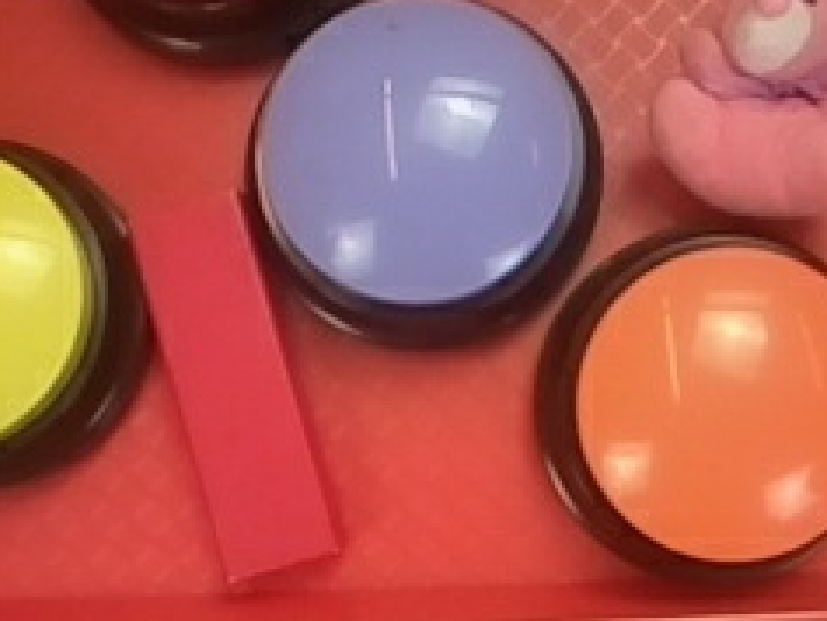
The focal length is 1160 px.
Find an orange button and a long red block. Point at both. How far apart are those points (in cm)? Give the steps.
Orange button: at (720, 392), depth ≈ 26.2 cm
Long red block: at (246, 392), depth ≈ 28.5 cm
Gap across the image ≈ 11.4 cm
Depth gap = 28.5 - 26.2 = 2.3 cm
Distance = √(gap across the image² + depth gap²) = √(11.4² + 2.3²) = 11.6 cm
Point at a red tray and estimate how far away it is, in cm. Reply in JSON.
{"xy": [525, 601], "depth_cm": 28.8}
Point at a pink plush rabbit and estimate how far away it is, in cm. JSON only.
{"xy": [779, 75], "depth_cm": 26.4}
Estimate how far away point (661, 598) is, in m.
0.286
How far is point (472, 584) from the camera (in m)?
0.293
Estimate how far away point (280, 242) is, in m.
0.276
